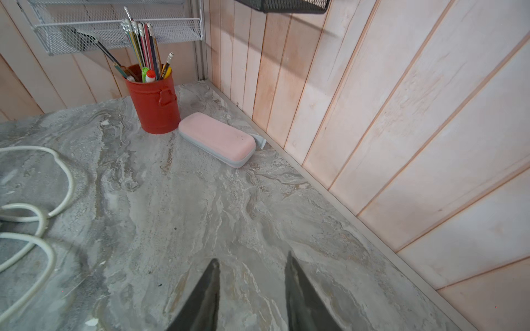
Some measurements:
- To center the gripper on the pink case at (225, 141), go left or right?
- left
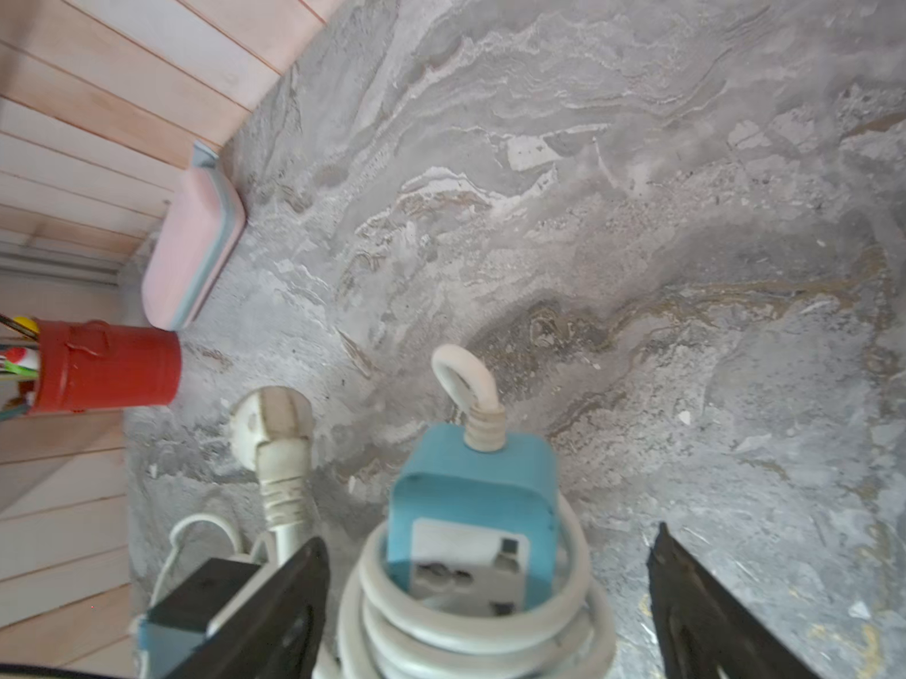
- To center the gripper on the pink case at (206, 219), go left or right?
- left
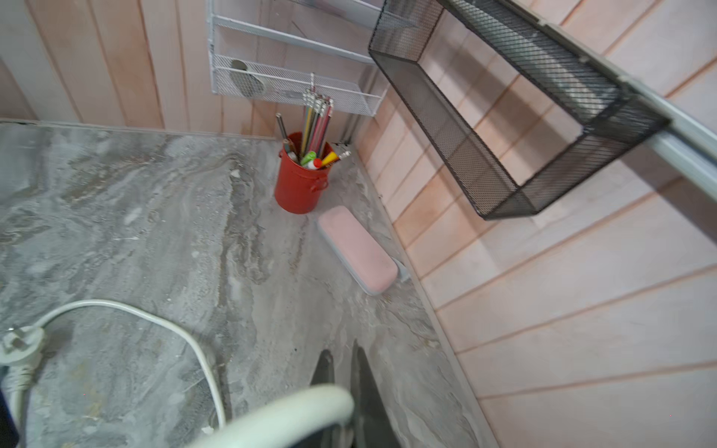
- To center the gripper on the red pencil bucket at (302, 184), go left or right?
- left
